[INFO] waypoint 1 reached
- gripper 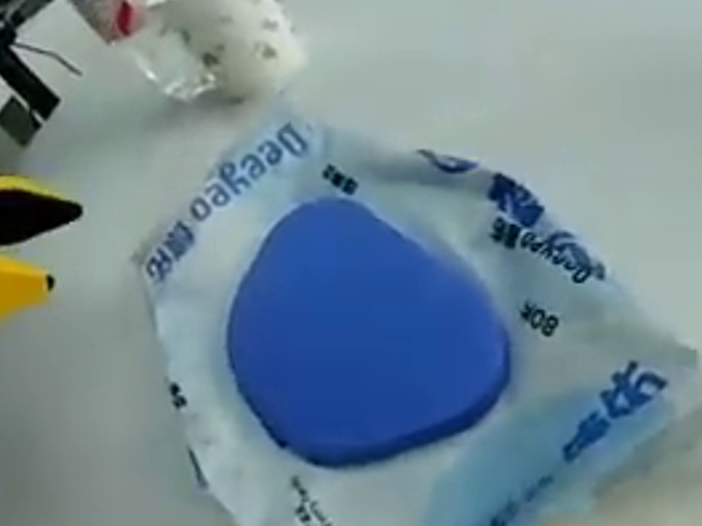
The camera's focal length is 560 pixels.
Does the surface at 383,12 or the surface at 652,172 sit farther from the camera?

The surface at 383,12.

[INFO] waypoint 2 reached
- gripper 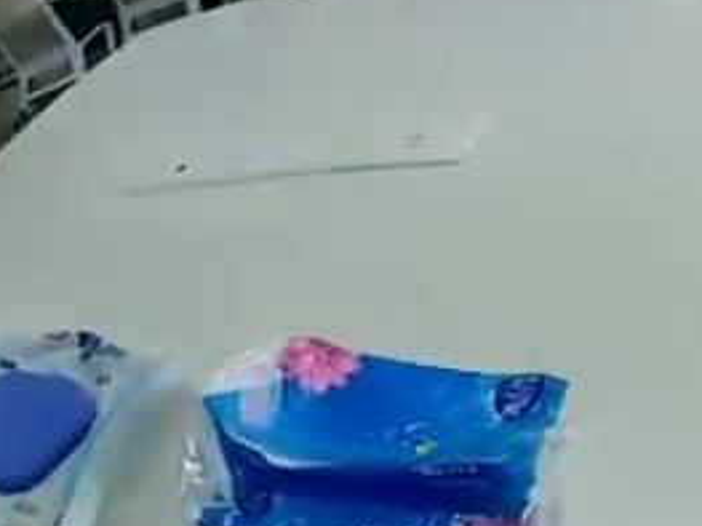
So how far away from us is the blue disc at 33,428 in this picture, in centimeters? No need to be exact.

26 cm.

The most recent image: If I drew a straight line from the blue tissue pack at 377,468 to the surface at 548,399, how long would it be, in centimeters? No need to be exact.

7 cm.

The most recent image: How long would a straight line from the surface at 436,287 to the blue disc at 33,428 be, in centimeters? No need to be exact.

23 cm.

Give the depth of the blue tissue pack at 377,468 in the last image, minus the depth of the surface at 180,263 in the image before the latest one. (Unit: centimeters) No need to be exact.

-5 cm.

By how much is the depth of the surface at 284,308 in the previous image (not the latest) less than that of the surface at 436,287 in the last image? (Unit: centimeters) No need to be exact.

9 cm.

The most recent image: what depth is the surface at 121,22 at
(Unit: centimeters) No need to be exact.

278 cm.

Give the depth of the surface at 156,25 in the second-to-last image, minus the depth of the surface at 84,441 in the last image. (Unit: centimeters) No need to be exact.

6 cm.

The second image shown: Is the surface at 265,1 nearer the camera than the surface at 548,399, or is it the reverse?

The surface at 548,399.

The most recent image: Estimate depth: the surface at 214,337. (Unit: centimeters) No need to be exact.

29 cm.

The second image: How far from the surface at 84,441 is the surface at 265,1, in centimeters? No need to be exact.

83 cm.

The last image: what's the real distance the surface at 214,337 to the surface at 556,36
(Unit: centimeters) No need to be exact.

41 cm.

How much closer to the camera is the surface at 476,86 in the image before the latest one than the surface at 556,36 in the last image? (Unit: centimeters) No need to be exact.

25 cm.

